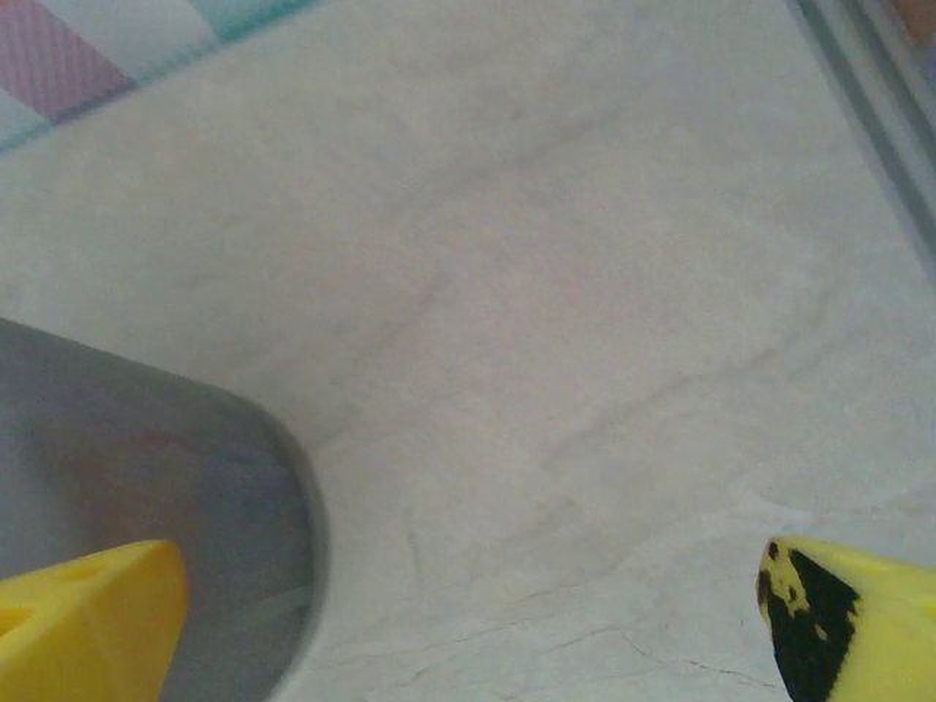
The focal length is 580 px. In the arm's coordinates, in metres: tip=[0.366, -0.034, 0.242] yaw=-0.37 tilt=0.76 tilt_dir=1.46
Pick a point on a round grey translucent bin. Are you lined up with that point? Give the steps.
Round grey translucent bin: at (122, 452)
Spot straight below the gripper: (570, 529)
Error right in the image: about -0.165 m
Error up in the image: about 0.032 m
Image right, in the arm's axes = (cos(yaw), sin(yaw)) = (cos(-0.37), sin(-0.37)) = (0.932, -0.362)
Image up, in the arm's axes = (-sin(yaw), cos(yaw)) = (0.362, 0.932)
Move = error right * image right + error up * image up = -0.165 * (0.932, -0.362) + 0.032 * (0.362, 0.932) = (-0.142, 0.090) m
Target = tip + move = (0.366, -0.034) + (-0.142, 0.090) = (0.224, 0.056) m
Distance to move = sqrt((-0.142)^2 + 0.090^2) = 0.168 m
Lined up (within 0.02 m)? 0.168 >= 0.02, so no
